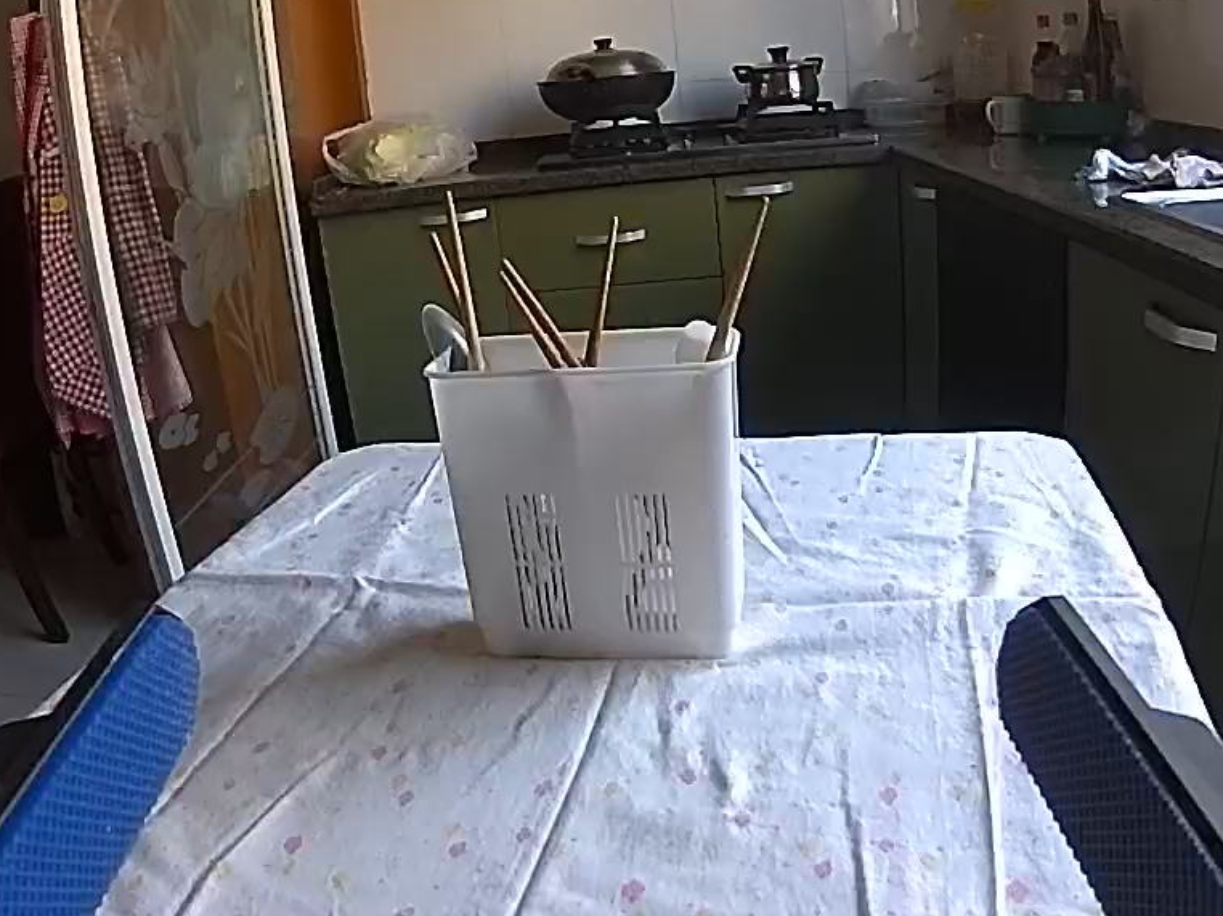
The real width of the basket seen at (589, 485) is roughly 138 mm.
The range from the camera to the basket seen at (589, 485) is 457 mm.
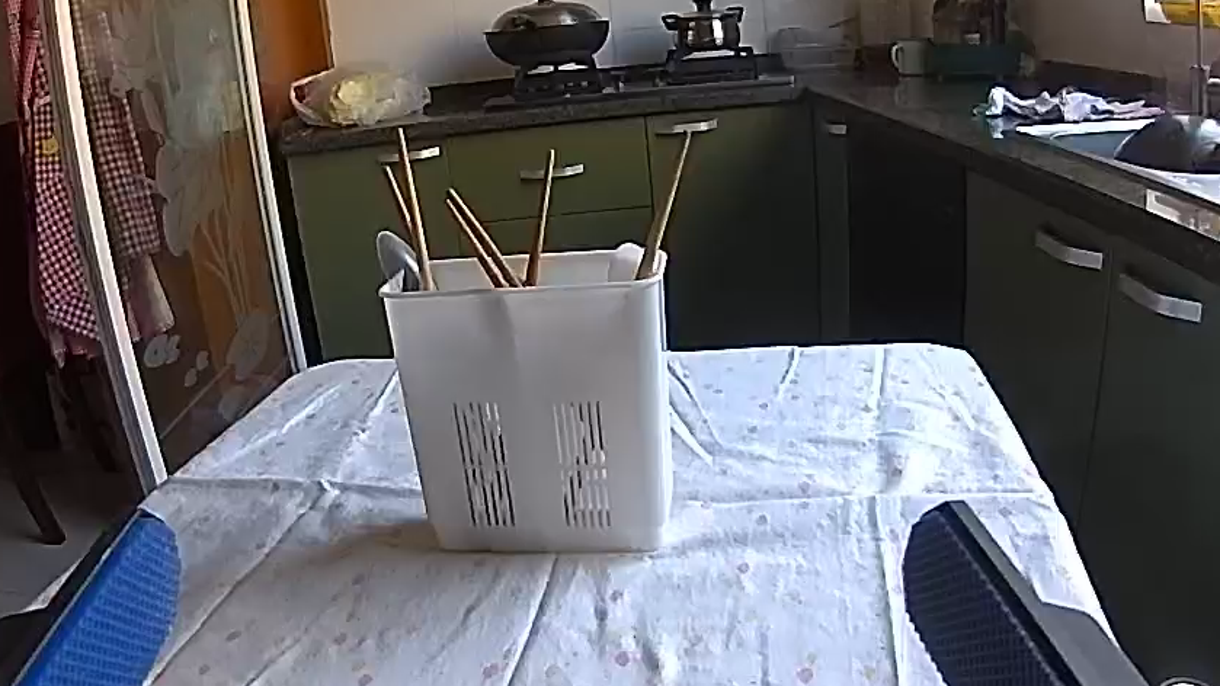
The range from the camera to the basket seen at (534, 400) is 455 mm.
